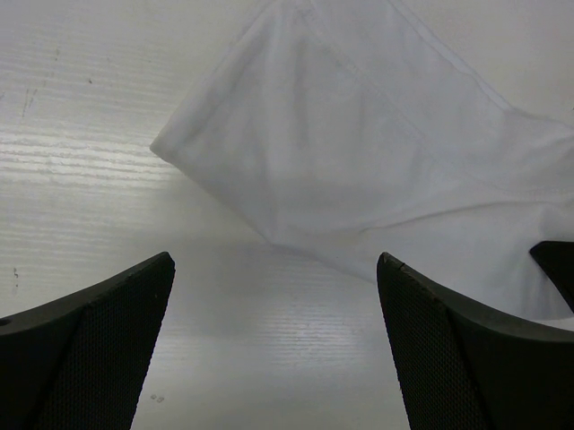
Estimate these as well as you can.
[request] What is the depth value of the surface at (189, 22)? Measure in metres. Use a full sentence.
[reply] The depth of the surface at (189, 22) is 0.226 m.
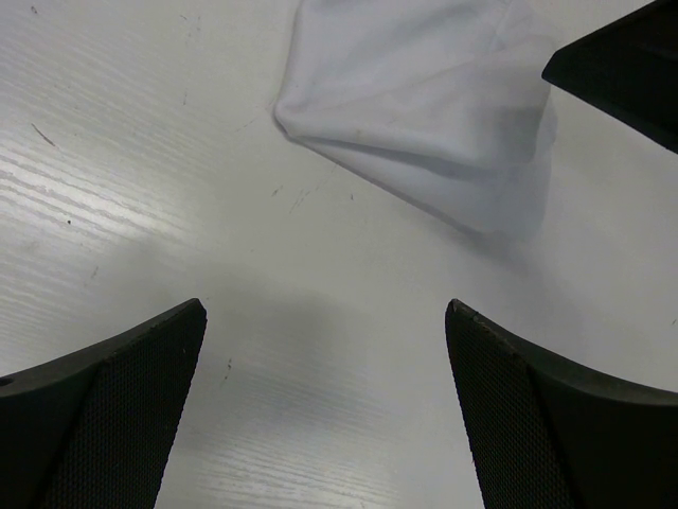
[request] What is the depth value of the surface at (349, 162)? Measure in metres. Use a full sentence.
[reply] The depth of the surface at (349, 162) is 0.259 m.
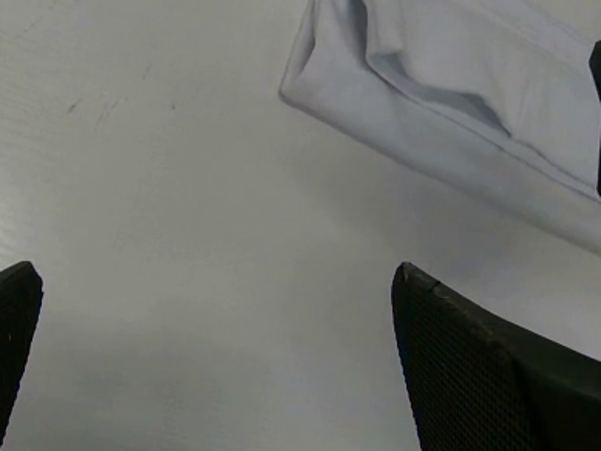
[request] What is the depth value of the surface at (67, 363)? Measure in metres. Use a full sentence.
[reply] The depth of the surface at (67, 363) is 0.261 m.
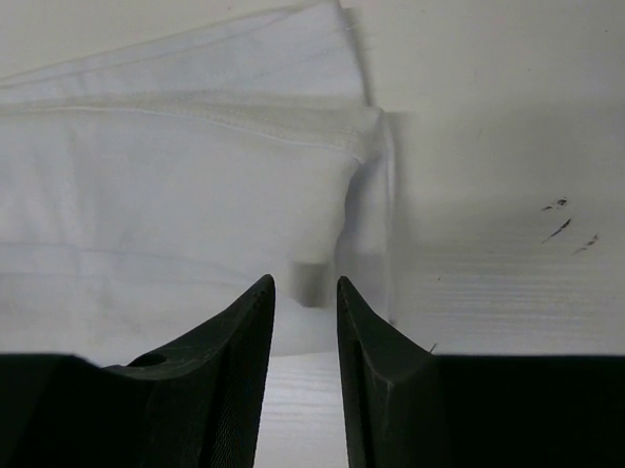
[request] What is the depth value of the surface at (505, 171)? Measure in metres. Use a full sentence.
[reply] The depth of the surface at (505, 171) is 0.183 m.
